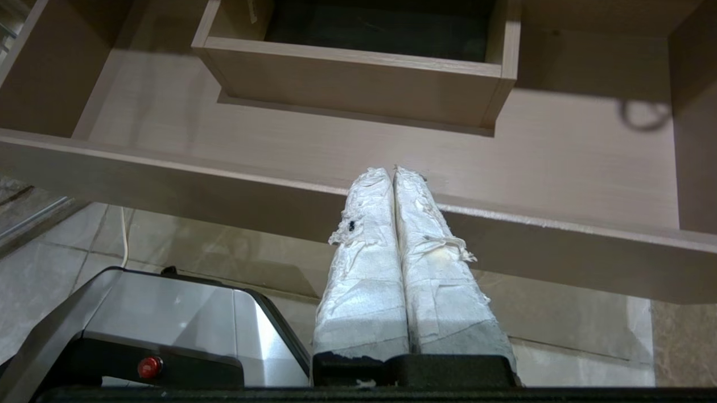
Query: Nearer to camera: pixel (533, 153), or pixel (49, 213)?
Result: Pixel (533, 153)
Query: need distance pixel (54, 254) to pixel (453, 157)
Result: 0.893 metres
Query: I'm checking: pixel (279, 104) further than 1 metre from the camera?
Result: No
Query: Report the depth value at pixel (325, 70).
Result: 0.483 metres
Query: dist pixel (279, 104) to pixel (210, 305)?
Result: 0.322 metres
